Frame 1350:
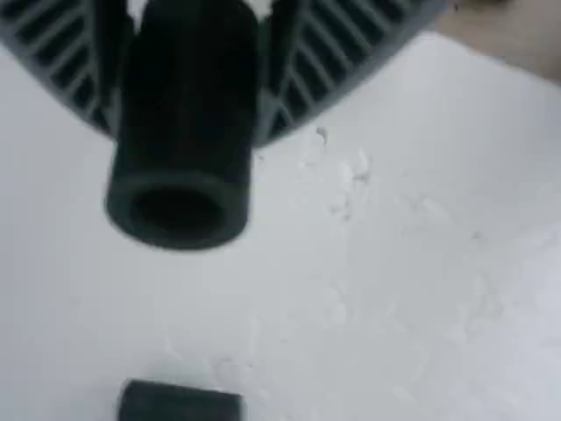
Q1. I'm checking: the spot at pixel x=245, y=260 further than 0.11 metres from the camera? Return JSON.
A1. {"result": true}

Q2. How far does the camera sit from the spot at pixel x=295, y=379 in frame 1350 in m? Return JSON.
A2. {"result_m": 0.258}

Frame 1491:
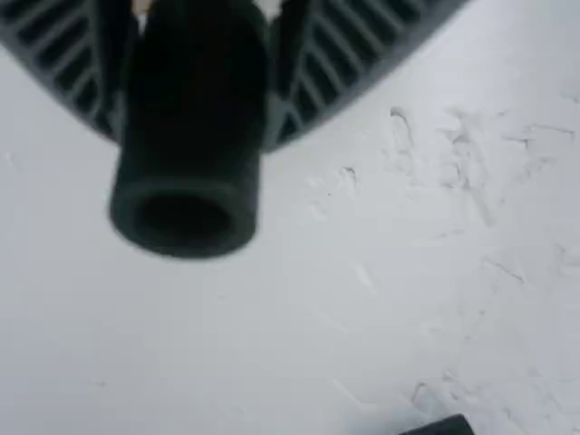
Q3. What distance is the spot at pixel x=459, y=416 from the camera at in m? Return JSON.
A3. {"result_m": 0.236}

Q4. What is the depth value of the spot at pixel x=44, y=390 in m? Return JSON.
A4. {"result_m": 0.237}

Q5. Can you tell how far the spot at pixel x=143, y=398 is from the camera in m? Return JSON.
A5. {"result_m": 0.237}

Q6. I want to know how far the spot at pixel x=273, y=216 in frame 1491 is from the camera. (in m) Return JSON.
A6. {"result_m": 0.240}

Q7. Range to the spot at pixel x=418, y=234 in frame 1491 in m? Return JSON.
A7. {"result_m": 0.240}

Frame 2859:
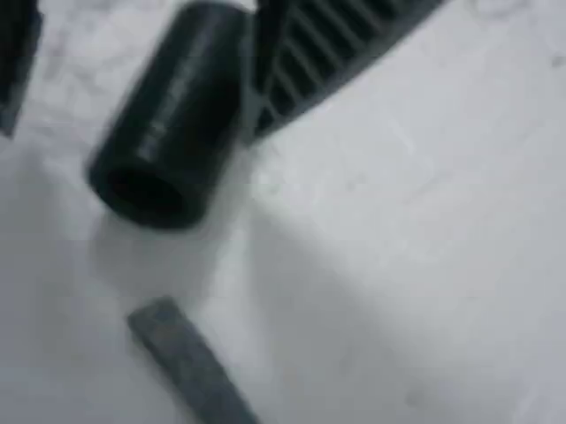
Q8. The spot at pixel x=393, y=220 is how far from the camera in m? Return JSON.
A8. {"result_m": 0.139}

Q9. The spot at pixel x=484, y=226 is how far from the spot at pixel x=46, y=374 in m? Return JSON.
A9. {"result_m": 0.178}

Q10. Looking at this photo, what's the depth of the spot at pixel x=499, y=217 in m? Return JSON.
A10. {"result_m": 0.138}

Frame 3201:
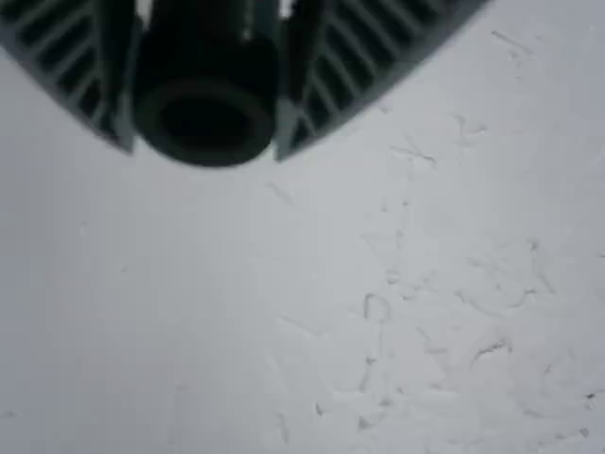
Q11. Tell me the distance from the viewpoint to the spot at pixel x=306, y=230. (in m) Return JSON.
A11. {"result_m": 0.221}

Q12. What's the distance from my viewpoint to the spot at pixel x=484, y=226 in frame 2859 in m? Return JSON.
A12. {"result_m": 0.140}

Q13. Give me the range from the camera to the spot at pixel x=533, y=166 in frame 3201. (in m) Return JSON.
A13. {"result_m": 0.200}

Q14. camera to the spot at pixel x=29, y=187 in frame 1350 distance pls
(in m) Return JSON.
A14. {"result_m": 0.239}

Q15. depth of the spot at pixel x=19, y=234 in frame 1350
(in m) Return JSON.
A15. {"result_m": 0.240}

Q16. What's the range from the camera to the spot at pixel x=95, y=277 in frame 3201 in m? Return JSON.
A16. {"result_m": 0.243}

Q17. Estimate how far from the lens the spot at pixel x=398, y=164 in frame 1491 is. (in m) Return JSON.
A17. {"result_m": 0.240}

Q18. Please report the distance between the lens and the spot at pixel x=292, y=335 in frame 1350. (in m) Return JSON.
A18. {"result_m": 0.257}

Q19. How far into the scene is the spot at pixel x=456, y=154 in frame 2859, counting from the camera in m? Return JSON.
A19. {"result_m": 0.130}

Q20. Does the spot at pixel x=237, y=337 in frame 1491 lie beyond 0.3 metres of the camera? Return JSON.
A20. {"result": false}

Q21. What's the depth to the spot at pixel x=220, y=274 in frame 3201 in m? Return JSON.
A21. {"result_m": 0.232}

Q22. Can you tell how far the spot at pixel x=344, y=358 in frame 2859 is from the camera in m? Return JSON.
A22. {"result_m": 0.165}

